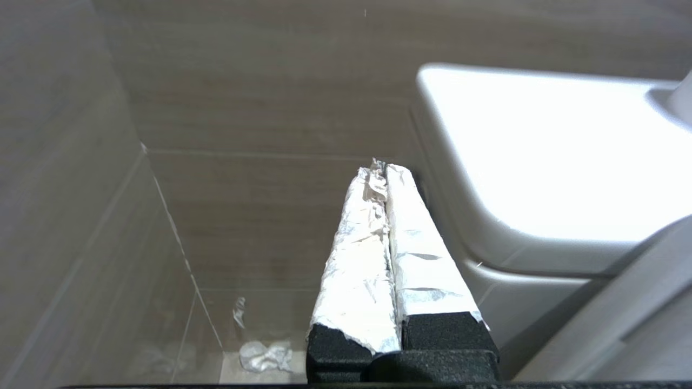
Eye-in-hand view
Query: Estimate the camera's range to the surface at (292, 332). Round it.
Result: around 30 inches
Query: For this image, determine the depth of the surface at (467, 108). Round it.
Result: around 9 inches
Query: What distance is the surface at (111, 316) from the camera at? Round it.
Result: around 14 inches
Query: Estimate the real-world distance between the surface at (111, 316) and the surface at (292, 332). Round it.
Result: around 18 inches
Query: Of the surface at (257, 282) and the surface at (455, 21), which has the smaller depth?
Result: the surface at (455, 21)
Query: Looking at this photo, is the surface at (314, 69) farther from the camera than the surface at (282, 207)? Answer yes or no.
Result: no
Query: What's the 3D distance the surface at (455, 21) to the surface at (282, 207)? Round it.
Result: around 13 inches
